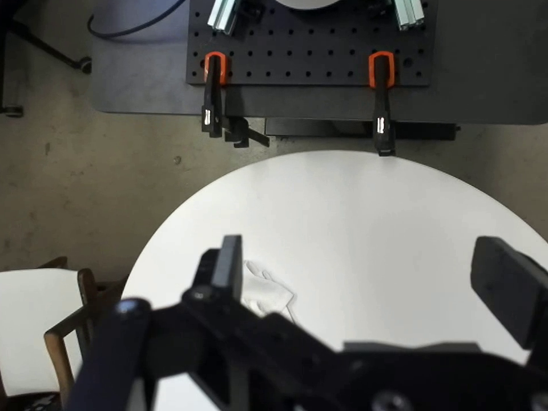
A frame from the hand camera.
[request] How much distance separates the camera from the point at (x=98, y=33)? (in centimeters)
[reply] 60.3 cm
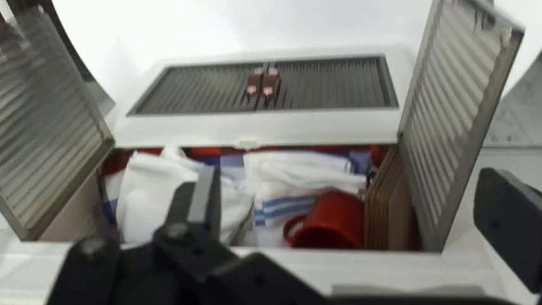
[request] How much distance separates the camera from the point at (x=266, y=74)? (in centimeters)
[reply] 77.4 cm
